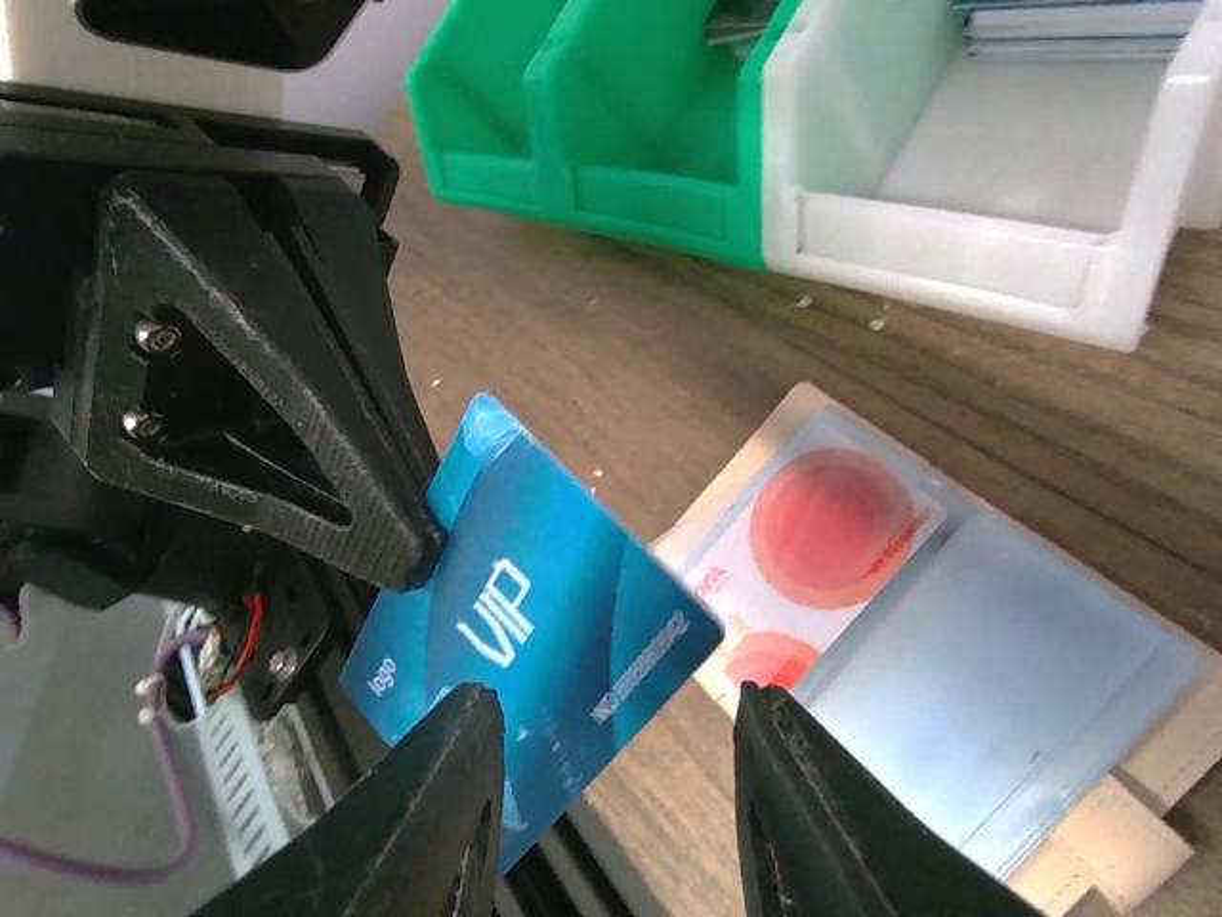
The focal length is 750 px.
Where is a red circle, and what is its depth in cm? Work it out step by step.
Position in the image: (833, 514)
Endpoints: (778, 588), (885, 466)
Size in the image = sqrt((885 - 778)^2 + (588 - 466)^2) = 162 px
Physical size ≈ 5.3 cm
Depth = focal length * physical size / size in the image = 750 * 5.3 / 162 = 24.5 cm
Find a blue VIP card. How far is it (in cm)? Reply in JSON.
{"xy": [545, 606], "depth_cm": 12.1}
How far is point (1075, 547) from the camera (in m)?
0.209
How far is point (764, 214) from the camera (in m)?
0.259
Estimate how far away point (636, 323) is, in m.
0.342
